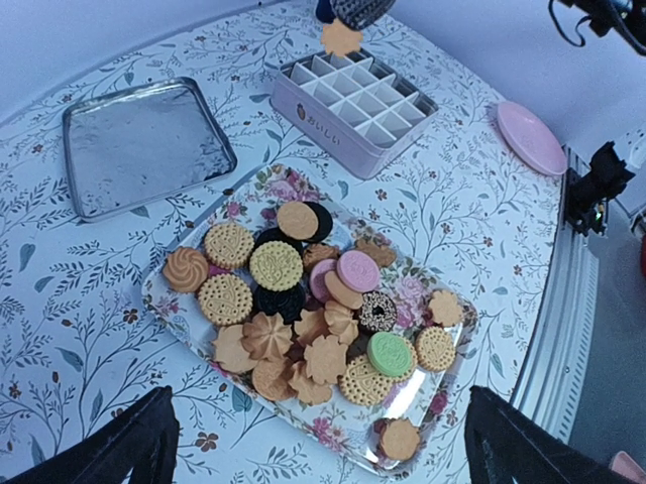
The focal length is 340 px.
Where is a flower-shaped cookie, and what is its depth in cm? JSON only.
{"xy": [267, 337], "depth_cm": 26.7}
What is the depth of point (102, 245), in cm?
28.7
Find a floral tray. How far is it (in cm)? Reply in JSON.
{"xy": [344, 426], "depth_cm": 27.3}
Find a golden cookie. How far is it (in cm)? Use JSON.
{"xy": [225, 299], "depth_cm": 28.6}
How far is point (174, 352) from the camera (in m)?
0.265
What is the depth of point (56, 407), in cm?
20.6
